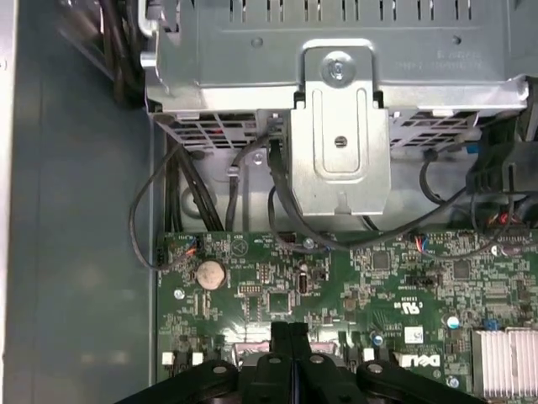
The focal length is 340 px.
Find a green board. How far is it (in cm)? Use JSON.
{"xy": [383, 292], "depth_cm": 24.0}
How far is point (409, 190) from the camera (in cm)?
25.7
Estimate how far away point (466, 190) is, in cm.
19.9
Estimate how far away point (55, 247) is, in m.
0.133
